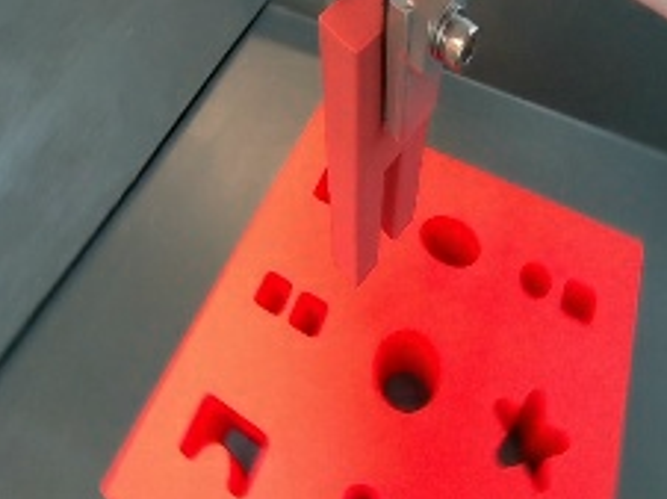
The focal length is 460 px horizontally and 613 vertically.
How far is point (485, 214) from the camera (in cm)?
29.4
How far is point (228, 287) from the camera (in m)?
0.280
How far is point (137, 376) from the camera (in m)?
0.307
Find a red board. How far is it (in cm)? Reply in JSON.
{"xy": [467, 400], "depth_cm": 24.1}
